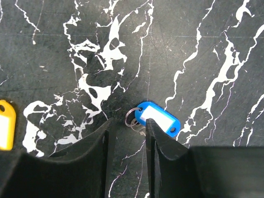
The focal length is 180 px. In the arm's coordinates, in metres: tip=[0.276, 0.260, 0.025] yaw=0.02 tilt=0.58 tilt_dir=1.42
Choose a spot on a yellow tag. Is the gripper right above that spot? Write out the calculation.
Yellow tag: at (0, 123)
Going straight down, the gripper lands at: (129, 116)
Offset right in the picture ≈ -0.101 m
Offset up in the picture ≈ 0.003 m
Picture right, in the arm's axes = (cos(yaw), sin(yaw)) = (cos(0.02), sin(0.02)) = (1.000, 0.020)
Picture up, in the arm's axes = (-sin(yaw), cos(yaw)) = (-0.020, 1.000)
Move = offset right × picture right + offset up × picture up = -0.101 × (1.000, 0.020) + 0.003 × (-0.020, 1.000) = (-0.101, 0.001) m
Target = tip + move = (0.276, 0.260) + (-0.101, 0.001) = (0.175, 0.261) m
Distance to move = √((-0.101)² + 0.001²) = 0.101 m
Lined up (within 0.02 m)? 0.101 ≥ 0.02, so no
